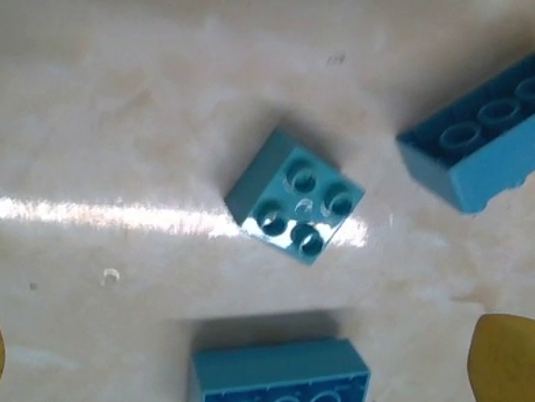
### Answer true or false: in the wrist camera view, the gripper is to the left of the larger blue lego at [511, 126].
True.

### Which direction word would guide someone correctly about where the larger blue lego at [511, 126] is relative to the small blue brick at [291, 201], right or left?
Right.

